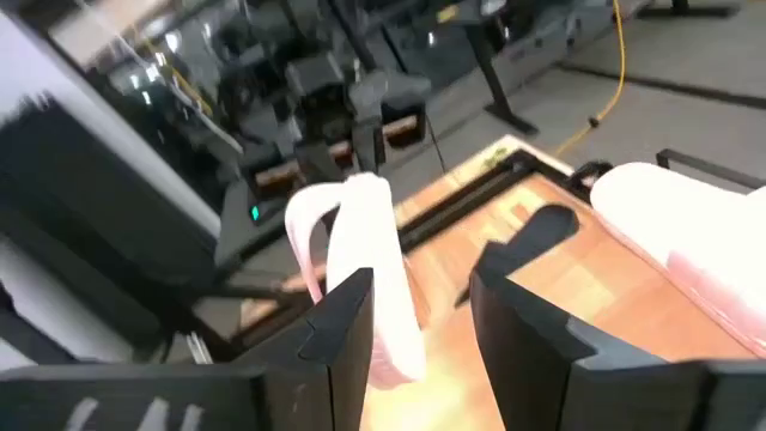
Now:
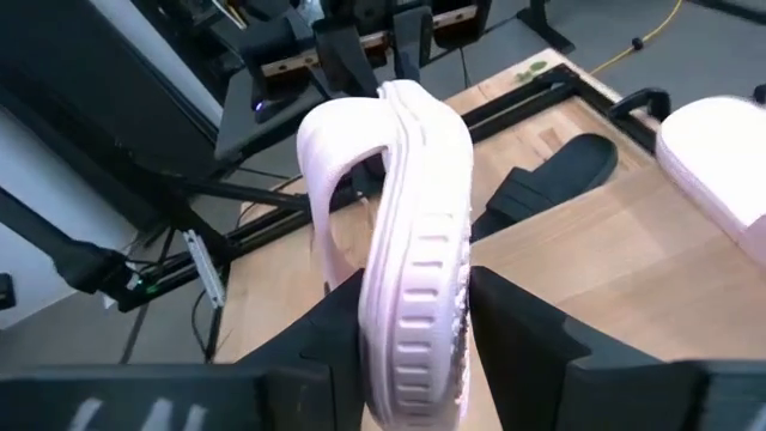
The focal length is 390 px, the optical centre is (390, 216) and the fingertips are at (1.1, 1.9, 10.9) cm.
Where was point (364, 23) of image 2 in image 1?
[331, 138]
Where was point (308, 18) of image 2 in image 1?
[290, 139]
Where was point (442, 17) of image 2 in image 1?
[390, 128]
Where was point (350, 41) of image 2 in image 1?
[320, 151]
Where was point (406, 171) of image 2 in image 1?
[353, 221]
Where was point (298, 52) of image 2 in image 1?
[282, 162]
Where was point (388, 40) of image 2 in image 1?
[351, 148]
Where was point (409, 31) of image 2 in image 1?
[366, 141]
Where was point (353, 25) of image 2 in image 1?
[323, 141]
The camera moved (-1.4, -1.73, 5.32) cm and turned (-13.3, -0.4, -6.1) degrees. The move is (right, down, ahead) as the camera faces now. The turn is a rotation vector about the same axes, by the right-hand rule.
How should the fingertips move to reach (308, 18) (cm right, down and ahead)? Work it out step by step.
Same point in image 1: (290, 139)
Lens distortion: small, but the parallax is too slight for a reliable depth
Depth by eye ~ 26.9 cm
Right of the camera = (x - centre x) * depth / focal length = (308 - 390) * 26.9 / 390 = -5.7 cm
Down from the camera = (y - centre y) * depth / focal length = (18 - 216) * 26.9 / 390 = -13.7 cm
From the fingertips = (right, down, depth) - fingertips = (-5.7, -13.7, 26.9) - (1.1, 1.9, 10.9) = (-6.8, -15.6, 16.0) cm
Between the fingers? no
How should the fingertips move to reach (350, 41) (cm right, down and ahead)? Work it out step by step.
Same point in image 1: (320, 151)
Lens distortion: small, but the parallax is too slight for a reliable depth
Depth by eye ~ 25.9 cm
Right of the camera = (x - centre x) * depth / focal length = (350 - 390) * 25.9 / 390 = -2.7 cm
Down from the camera = (y - centre y) * depth / focal length = (41 - 216) * 25.9 / 390 = -11.6 cm
From the fingertips = (right, down, depth) - fingertips = (-2.7, -11.6, 25.9) - (1.1, 1.9, 10.9) = (-3.8, -13.5, 15.0) cm
Between the fingers? no
